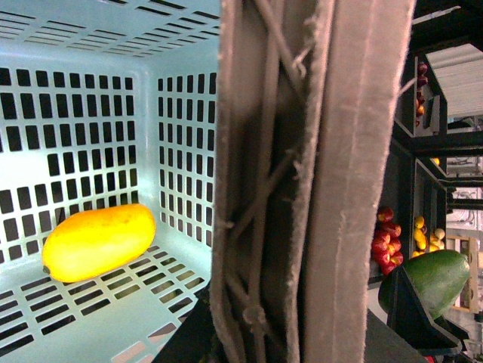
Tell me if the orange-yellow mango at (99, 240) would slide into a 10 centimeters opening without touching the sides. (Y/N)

Y.

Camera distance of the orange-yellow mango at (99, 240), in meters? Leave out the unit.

0.277

